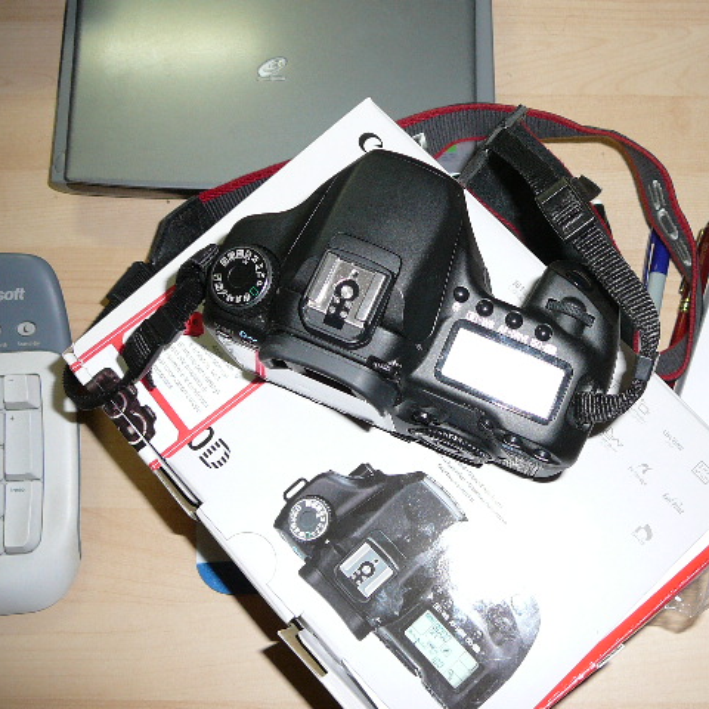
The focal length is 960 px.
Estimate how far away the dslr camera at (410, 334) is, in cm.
35.9
